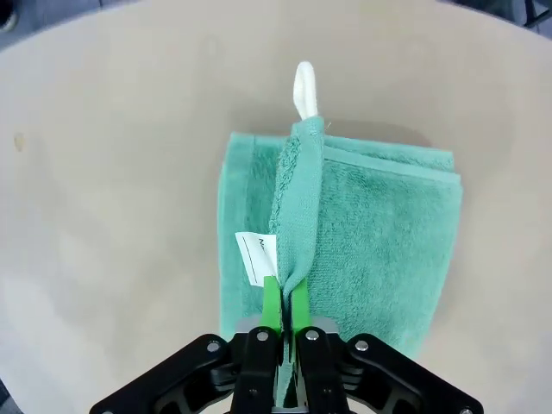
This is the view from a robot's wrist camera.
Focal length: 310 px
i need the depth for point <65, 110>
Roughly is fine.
21 centimetres

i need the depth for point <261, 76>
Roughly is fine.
20 centimetres

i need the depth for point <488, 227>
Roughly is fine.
22 centimetres

